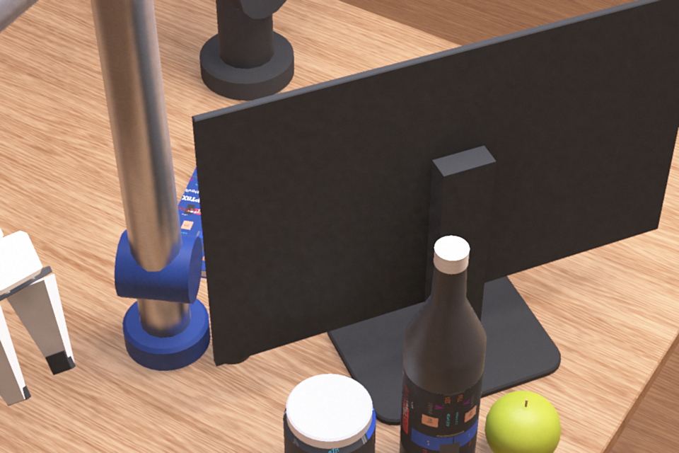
farther from viewpoint the spot at [162, 88] vs the spot at [201, 312] ... the spot at [201, 312]
camera proximity the monitor at pixel [426, 168] vs the spot at [379, 8] ... the monitor at pixel [426, 168]
estimated depth of the jar at pixel [329, 417] ... 4.5 feet
the bottle at pixel [443, 362] observed depth ... 4.4 feet
the spot at [421, 126] distance from viewpoint ... 4.5 feet
